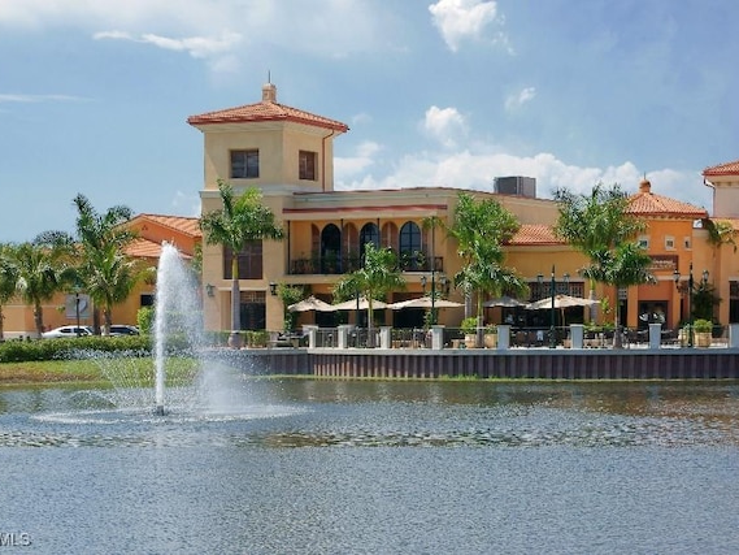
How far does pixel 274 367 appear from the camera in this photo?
67205 mm

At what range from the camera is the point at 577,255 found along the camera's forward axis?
7262cm

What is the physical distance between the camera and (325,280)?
7410 cm

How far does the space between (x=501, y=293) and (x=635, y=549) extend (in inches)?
1692

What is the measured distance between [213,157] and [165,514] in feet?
155

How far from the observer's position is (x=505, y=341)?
6285cm

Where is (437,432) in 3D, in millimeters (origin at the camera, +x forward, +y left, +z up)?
(43775, -2117, -4845)

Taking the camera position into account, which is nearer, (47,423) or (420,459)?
(420,459)

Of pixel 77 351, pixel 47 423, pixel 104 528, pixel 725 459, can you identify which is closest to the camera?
pixel 104 528

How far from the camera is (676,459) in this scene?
37.6m

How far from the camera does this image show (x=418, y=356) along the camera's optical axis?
63965 millimetres

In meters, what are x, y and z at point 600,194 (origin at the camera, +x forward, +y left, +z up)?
(67.81, -11.21, 4.03)

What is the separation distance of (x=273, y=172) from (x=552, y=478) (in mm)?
43146

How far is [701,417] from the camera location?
4703 cm

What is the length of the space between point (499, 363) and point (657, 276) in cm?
1299

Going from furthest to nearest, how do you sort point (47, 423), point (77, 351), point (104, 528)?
point (77, 351) > point (47, 423) > point (104, 528)

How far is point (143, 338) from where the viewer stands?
67886mm

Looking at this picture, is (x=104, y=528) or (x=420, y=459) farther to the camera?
(x=420, y=459)

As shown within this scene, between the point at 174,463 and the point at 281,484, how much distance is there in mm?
4263

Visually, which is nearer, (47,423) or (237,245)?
(47,423)

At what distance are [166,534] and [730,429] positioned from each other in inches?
845

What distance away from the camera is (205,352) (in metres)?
68.7

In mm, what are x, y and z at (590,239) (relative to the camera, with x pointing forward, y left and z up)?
(67117, -10600, 1808)
